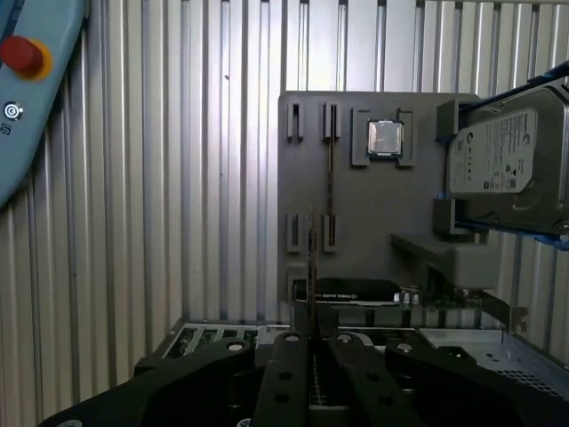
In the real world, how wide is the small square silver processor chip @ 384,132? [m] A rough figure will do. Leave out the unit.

0.03

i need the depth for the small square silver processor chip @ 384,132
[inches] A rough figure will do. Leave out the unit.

13

